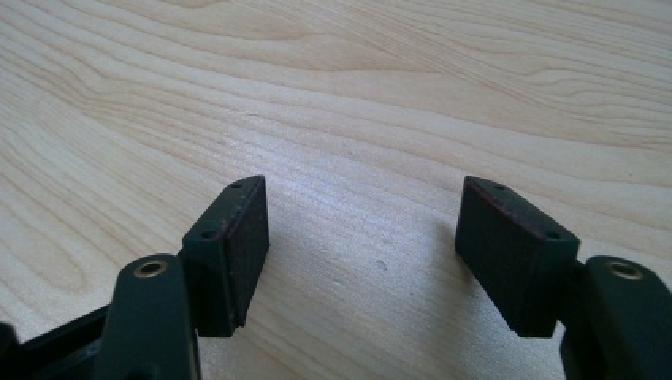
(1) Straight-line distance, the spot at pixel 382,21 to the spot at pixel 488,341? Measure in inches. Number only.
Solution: 5.5
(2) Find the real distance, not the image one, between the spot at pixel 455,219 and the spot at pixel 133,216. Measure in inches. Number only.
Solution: 4.2
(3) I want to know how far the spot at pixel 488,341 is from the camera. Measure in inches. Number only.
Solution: 3.8
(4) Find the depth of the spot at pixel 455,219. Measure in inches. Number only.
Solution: 4.5
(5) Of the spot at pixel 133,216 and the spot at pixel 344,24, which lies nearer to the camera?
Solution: spot at pixel 133,216
